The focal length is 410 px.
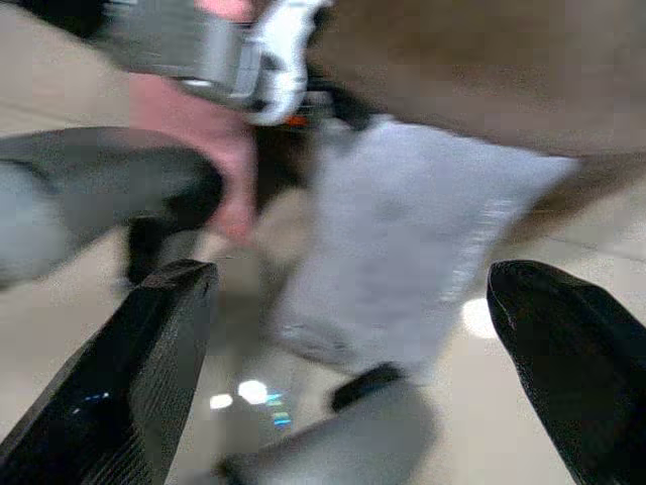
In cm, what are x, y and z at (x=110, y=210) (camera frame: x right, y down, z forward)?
(-18.4, -2.5, 35.8)

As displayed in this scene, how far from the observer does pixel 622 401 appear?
0.062 m

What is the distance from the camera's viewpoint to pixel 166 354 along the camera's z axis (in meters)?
0.070

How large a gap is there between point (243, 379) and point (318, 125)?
1.377 ft

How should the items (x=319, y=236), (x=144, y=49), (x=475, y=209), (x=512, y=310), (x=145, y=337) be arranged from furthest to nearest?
(x=319, y=236)
(x=475, y=209)
(x=144, y=49)
(x=512, y=310)
(x=145, y=337)

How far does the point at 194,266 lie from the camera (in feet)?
0.306

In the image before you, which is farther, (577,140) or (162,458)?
(577,140)

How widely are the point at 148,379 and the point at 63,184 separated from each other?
0.981ft

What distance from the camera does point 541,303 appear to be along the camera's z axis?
0.080 m

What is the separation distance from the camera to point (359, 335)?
544mm

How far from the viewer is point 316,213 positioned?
475 millimetres

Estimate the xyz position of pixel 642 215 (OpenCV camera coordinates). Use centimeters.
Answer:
(65.7, -4.8, 83.0)

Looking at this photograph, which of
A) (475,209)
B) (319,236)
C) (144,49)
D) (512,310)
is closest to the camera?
(512,310)

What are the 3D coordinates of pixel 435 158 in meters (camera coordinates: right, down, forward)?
(0.112, -0.079, 0.398)

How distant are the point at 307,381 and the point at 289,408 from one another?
0.048m

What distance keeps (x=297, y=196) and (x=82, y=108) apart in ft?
1.627

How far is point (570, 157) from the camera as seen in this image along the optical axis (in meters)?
0.440

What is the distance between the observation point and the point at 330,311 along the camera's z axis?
0.539 m

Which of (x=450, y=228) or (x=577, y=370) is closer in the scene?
(x=577, y=370)

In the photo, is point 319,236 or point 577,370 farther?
point 319,236

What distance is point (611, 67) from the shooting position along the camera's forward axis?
0.429 m

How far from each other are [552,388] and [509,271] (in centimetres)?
2.5

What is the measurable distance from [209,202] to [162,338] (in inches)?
16.74
